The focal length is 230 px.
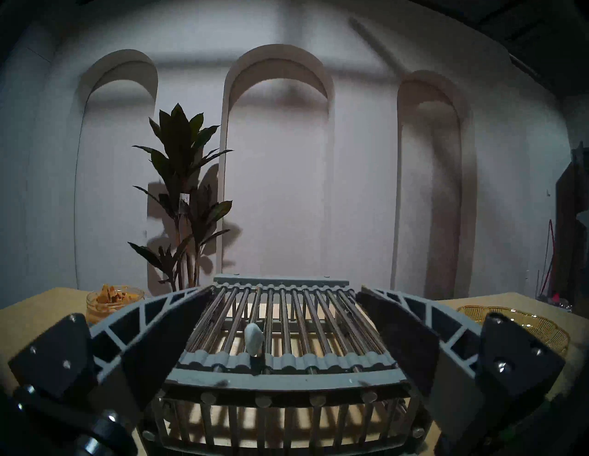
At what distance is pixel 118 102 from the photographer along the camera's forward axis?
156.4cm

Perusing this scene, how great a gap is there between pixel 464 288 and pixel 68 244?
3.360 meters

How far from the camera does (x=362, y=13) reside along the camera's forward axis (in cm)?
152.5

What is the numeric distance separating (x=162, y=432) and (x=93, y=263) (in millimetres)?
2129

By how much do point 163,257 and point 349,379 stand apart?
1.402 m

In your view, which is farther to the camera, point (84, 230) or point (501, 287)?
point (501, 287)

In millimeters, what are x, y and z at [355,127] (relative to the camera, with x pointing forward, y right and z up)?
(1574, 479, 715)

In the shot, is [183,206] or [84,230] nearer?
[183,206]

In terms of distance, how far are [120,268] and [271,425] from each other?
1978 millimetres

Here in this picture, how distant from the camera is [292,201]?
1748mm

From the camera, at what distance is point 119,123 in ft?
5.170

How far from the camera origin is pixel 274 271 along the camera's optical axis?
5.793 feet

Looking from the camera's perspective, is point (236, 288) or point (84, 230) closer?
point (236, 288)

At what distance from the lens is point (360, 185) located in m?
1.601

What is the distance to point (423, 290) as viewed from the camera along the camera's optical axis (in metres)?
1.879

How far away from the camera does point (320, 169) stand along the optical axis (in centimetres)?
175.1

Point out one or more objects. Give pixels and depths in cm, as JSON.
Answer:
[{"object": "knife", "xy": [253, 339], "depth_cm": 13.5}]

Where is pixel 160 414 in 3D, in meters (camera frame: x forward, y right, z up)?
(0.125, -0.088, -0.129)
